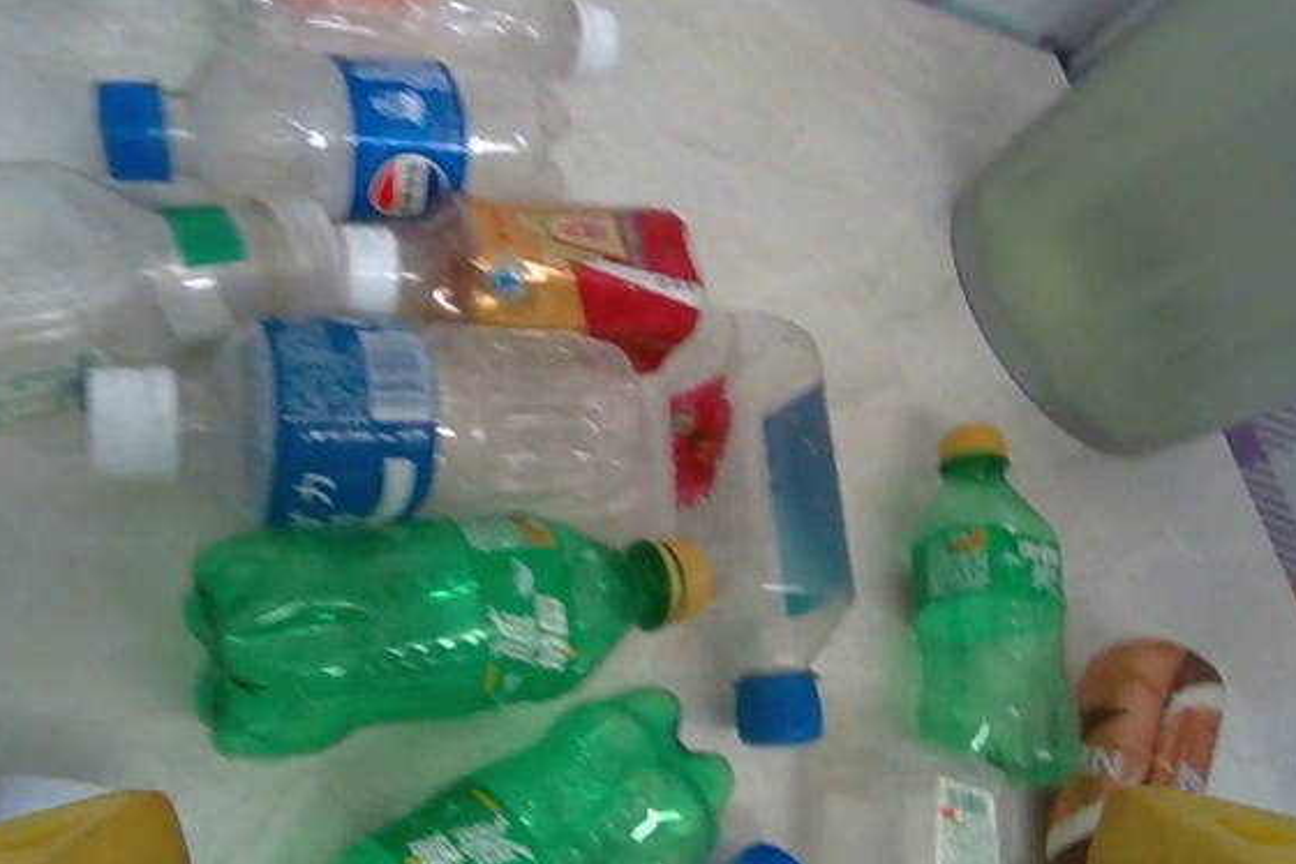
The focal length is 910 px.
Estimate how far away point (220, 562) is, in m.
0.23
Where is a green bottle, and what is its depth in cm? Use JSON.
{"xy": [989, 557], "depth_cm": 36.9}
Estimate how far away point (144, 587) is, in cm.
26.4
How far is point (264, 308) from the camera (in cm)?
27.3
